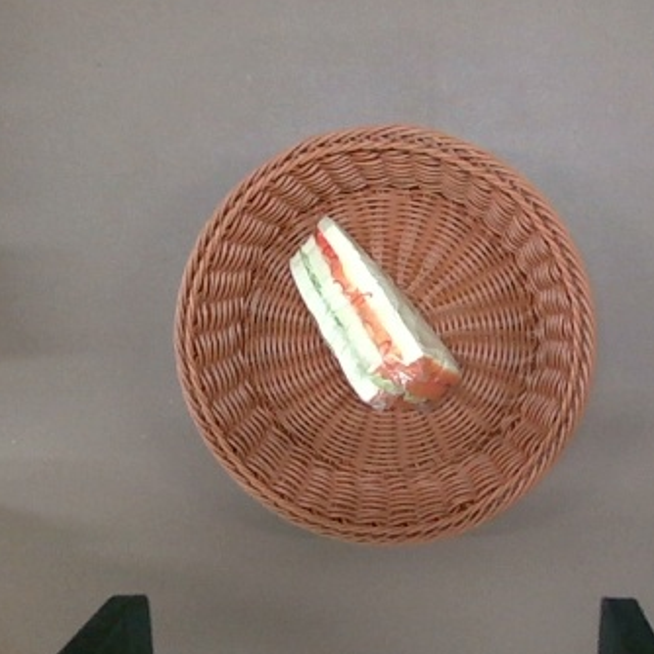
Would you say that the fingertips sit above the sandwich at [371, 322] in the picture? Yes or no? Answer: No.
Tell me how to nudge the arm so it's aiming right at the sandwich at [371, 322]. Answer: 2.8 cm to the left and 2.6 cm up in the gripper's own frame.
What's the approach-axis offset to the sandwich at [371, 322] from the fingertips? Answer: Around 32.1 cm to go.
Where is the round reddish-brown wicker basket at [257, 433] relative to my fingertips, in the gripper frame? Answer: The fingertips will meet the round reddish-brown wicker basket at [257, 433] after a gripper-frame move of 12.1 cm to the left, 6.6 cm down and 40.1 cm forward.
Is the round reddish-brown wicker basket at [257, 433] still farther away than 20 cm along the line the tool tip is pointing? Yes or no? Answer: Yes
